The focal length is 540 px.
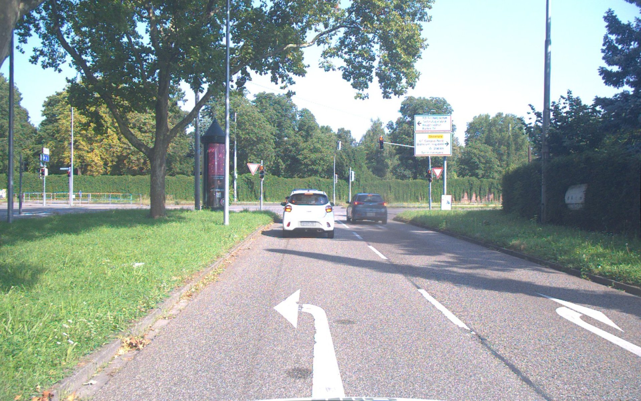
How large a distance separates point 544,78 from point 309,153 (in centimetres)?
5144

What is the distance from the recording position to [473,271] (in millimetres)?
10620

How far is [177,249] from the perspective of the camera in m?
10.9

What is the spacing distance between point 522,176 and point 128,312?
71.9 feet

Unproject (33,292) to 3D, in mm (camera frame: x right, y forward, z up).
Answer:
(-3560, 6570, -1102)

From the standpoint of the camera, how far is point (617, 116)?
18.3 metres

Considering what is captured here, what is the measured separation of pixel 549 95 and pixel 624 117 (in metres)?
5.10

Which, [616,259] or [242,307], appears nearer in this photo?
[242,307]

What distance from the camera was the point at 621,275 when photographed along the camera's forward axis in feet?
30.6

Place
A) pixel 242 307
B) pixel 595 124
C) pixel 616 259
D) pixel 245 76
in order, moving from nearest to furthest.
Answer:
1. pixel 242 307
2. pixel 616 259
3. pixel 595 124
4. pixel 245 76

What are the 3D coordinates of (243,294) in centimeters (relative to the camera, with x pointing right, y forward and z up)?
(-121, 793, -136)

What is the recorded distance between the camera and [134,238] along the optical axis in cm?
1349

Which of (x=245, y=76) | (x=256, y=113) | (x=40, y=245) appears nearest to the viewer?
(x=40, y=245)

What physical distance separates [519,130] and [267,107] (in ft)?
186

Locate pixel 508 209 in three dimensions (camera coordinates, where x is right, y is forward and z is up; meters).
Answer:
(9.34, 27.58, -0.59)

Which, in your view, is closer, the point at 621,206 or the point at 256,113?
the point at 621,206

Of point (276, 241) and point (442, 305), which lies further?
point (276, 241)

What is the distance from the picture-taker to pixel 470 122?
1270 inches

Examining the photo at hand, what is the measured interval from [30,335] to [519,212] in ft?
72.2

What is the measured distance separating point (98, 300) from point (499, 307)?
504cm

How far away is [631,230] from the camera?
1579 centimetres

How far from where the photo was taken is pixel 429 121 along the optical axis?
106 feet

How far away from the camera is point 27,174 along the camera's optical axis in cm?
6460
